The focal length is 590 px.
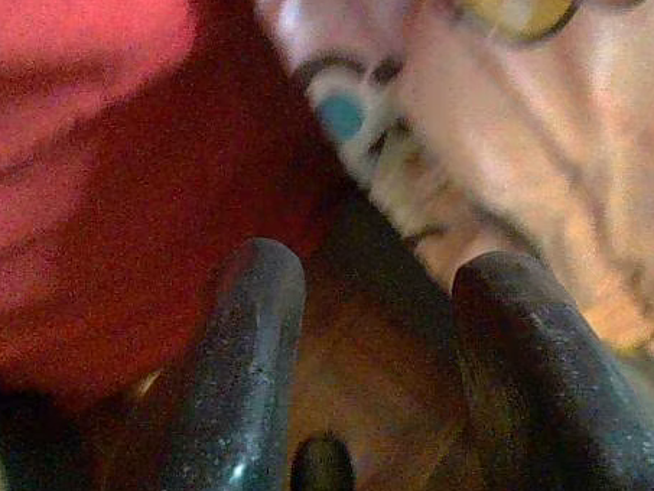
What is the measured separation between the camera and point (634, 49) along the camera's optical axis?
220mm

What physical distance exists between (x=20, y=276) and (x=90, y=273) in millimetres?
46

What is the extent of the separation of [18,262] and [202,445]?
0.31 metres

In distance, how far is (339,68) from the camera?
0.27 m

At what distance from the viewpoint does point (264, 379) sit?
0.214 feet

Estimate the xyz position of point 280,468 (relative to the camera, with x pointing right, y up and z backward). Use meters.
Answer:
(-0.005, -0.025, -0.065)

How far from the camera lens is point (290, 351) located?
0.08 meters

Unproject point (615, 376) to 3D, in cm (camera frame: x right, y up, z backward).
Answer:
(3.3, -1.5, -6.4)

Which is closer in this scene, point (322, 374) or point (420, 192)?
point (420, 192)

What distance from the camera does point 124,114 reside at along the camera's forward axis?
0.886 ft

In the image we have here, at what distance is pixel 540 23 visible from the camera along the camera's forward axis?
22.7cm

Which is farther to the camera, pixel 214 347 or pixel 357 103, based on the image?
pixel 357 103

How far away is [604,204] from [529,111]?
0.181ft

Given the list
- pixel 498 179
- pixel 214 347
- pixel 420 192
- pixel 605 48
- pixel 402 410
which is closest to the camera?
pixel 214 347

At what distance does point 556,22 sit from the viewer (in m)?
0.23

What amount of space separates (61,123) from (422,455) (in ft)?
1.78

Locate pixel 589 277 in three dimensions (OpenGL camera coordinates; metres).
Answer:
(0.124, -0.016, -0.269)

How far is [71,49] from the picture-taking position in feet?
0.68

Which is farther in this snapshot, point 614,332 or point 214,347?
point 614,332

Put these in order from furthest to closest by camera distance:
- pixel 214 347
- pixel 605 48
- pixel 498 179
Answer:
1. pixel 498 179
2. pixel 605 48
3. pixel 214 347

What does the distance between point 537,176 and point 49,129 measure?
209 mm

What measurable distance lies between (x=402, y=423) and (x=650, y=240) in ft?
1.50

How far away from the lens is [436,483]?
2.101 feet
